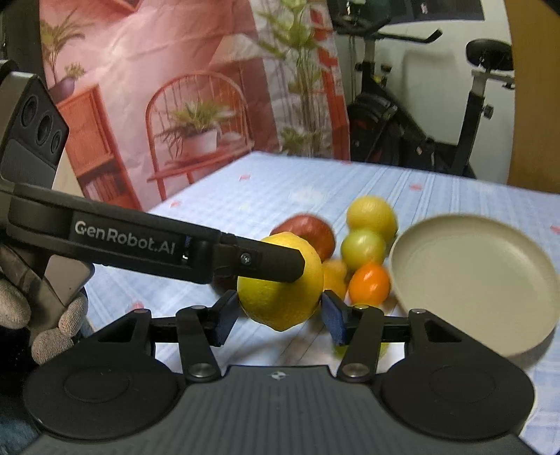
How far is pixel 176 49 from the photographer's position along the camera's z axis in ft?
2.45

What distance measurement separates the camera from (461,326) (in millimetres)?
171

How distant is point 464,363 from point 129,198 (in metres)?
1.09

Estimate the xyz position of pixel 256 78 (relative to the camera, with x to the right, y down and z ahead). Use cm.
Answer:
(-8.5, -62.7, 93.3)

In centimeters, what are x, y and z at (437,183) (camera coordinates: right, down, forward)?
(28.2, -8.7, 39.6)

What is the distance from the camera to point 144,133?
0.84 metres

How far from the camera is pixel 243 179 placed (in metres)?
0.56

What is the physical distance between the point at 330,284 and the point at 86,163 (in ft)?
3.27

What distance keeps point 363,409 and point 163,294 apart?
0.29m

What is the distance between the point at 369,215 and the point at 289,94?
956mm

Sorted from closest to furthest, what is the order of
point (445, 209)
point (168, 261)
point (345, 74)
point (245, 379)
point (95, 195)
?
point (245, 379), point (168, 261), point (445, 209), point (95, 195), point (345, 74)

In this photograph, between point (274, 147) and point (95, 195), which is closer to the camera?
point (95, 195)

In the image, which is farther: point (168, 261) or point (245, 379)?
point (168, 261)

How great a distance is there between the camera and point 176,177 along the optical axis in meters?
0.98

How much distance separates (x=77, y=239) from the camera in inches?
2.38

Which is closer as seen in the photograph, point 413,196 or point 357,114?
point 413,196

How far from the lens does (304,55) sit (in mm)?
962

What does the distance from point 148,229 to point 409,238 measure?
0.26 m

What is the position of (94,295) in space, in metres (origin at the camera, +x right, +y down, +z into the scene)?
(-0.264, 0.091, 0.303)

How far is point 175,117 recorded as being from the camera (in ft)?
2.86

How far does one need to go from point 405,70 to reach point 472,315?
1438 mm

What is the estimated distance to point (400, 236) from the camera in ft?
0.82

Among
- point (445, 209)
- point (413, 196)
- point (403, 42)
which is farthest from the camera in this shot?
point (403, 42)
